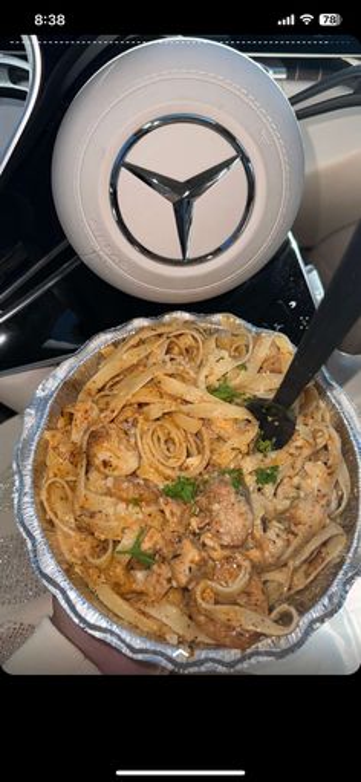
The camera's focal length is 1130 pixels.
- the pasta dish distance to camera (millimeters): 695
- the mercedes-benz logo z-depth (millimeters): 650
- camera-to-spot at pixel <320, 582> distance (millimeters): 683
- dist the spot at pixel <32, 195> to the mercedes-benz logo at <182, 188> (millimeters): 112
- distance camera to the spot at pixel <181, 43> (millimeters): 643
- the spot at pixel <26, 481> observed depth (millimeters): 684
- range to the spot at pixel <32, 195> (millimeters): 710
